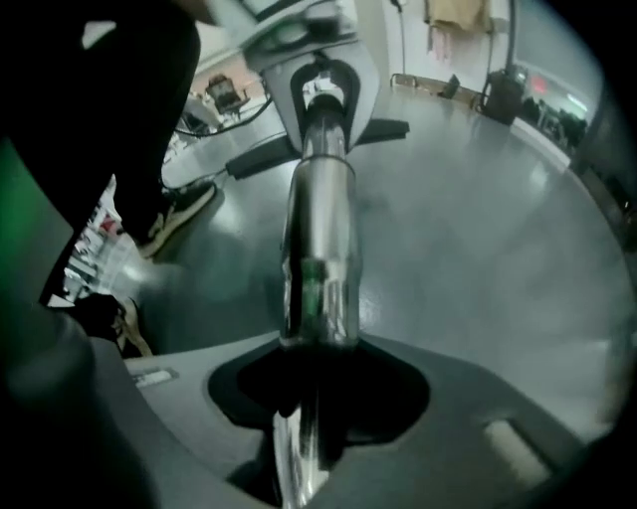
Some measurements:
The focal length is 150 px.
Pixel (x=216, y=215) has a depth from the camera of 31.3 centimetres.
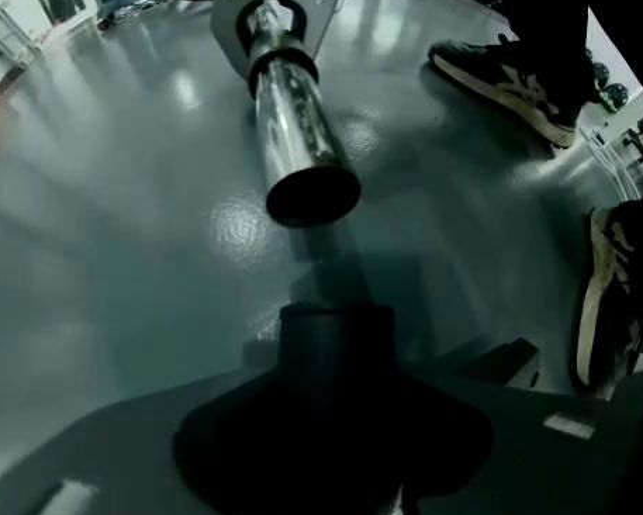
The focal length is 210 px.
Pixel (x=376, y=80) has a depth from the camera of 22.9 centimetres.
